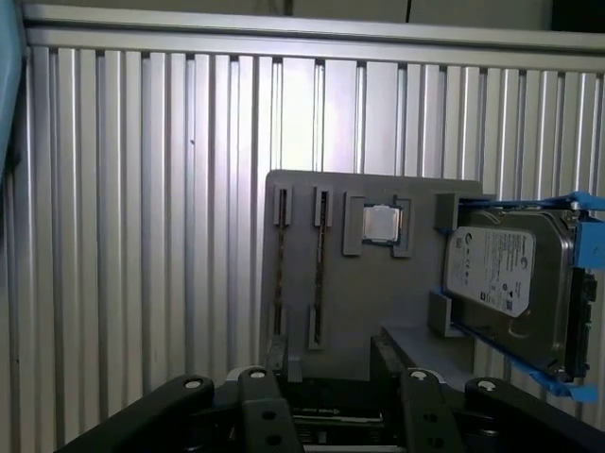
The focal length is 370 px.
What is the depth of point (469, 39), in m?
0.346
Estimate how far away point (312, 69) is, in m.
0.340
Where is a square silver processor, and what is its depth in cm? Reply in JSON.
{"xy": [381, 217], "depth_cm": 33.8}
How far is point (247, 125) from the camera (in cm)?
34.1
